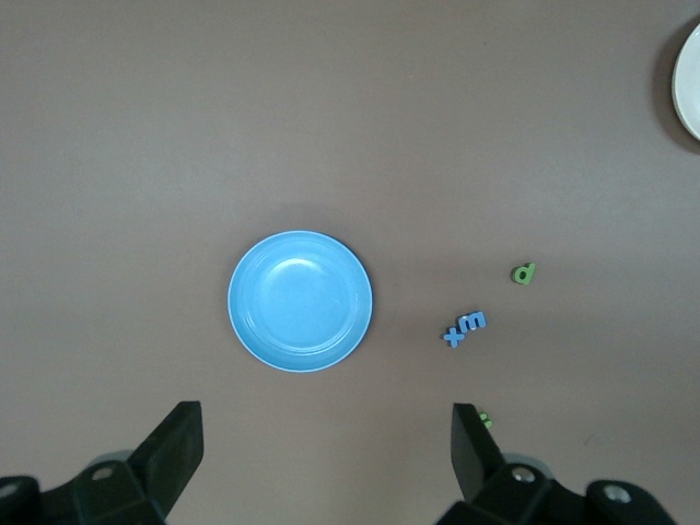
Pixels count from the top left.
- Determine whether the bright blue round plate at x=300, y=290 is within 60 cm of the end-effector fingertips. Return a boolean.
= true
